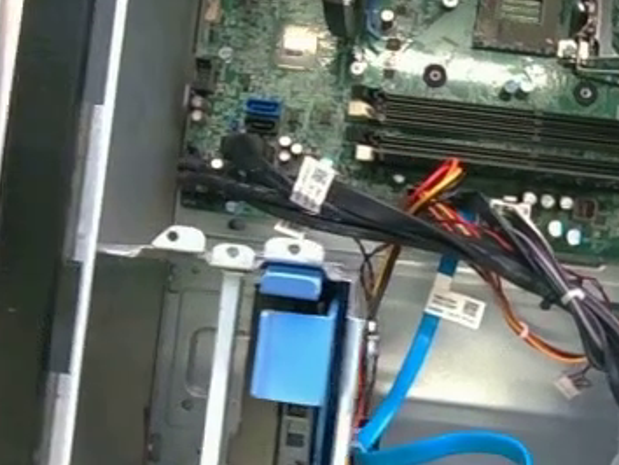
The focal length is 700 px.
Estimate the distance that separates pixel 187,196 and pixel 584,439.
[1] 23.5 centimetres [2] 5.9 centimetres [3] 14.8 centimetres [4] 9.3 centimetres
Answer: 1
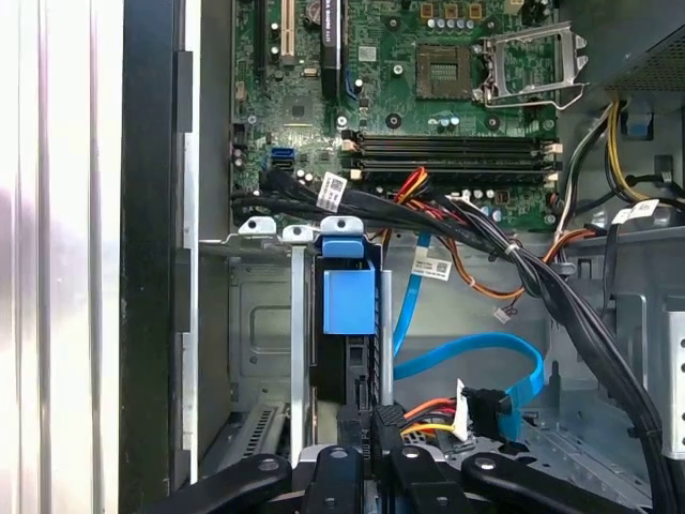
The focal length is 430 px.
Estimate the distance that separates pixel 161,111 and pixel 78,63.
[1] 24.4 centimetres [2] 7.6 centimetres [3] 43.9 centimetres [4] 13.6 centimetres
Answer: 1
